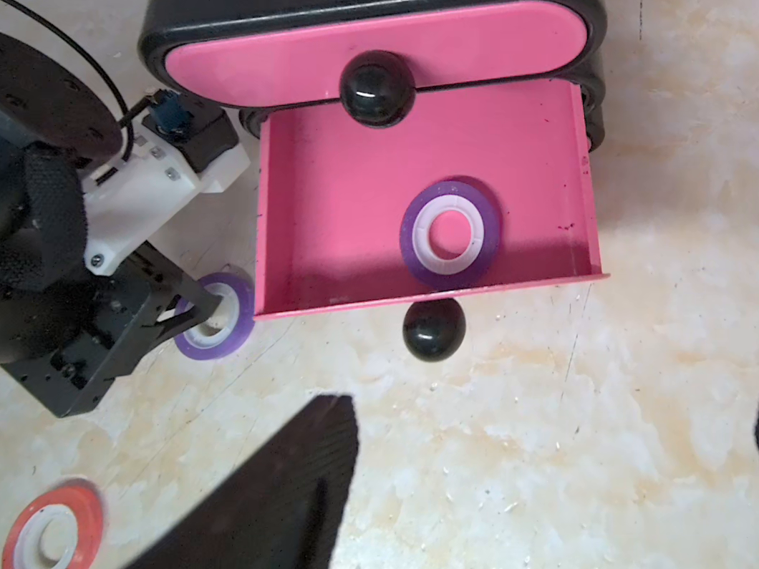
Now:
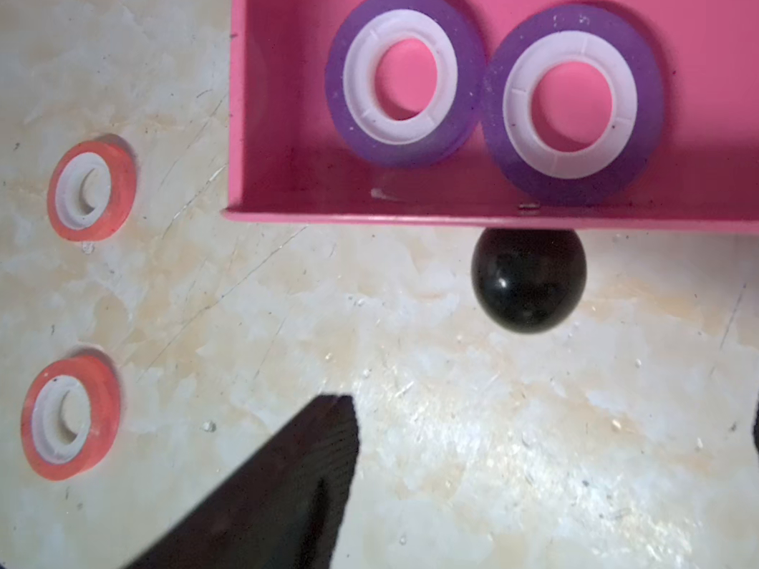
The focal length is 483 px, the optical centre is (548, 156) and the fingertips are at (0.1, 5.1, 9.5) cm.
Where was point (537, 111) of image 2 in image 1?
[431, 239]
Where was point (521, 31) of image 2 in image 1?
[420, 197]
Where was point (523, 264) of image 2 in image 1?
[430, 329]
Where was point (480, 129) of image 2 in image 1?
[399, 252]
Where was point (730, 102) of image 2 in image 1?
[534, 226]
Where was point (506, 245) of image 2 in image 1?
[422, 314]
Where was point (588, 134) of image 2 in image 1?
[460, 248]
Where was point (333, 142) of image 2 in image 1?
[312, 271]
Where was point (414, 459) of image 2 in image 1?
[364, 505]
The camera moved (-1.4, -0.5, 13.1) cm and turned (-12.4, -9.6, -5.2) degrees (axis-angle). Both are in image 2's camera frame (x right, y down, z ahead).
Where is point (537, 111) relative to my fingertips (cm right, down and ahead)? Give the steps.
Same point in image 1: (431, 239)
Lens distortion: small, but non-square pixels can throw off triangulation
Depth by eye: about 14.8 cm
Right of the camera = (x - centre x) * depth / focal length = (537 - 548) * 14.8 / 483 = -0.3 cm
Down from the camera = (y - centre y) * depth / focal length = (111 - 156) * 14.8 / 483 = -1.4 cm
From the fingertips = (right, down, depth) - fingertips = (-0.3, -1.4, 14.8) - (0.1, 5.1, 9.5) = (-0.4, -6.5, 5.3) cm
Between the fingers? no
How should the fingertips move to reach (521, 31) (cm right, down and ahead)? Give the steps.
Same point in image 1: (420, 197)
Lens distortion: small, but non-square pixels can throw off triangulation
Depth by eye: about 14.5 cm
Right of the camera: about -0.8 cm
Down from the camera: about -3.5 cm
From the fingertips = (right, down, depth) - fingertips = (-0.8, -3.5, 14.5) - (0.1, 5.1, 9.5) = (-0.9, -8.6, 5.0) cm
Between the fingers? no
